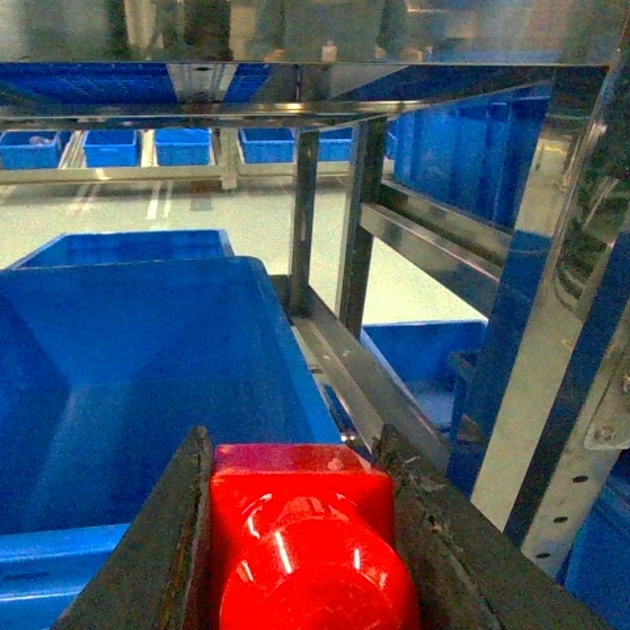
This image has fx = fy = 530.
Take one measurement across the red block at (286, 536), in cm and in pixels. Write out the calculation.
Physical size ≈ 2.7 cm
Edges: (210, 536), (393, 536)
Size in pixels = 393 − 210 = 183 px
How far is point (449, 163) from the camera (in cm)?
85.2
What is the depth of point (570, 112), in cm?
26.6
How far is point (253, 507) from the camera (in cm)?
8.1
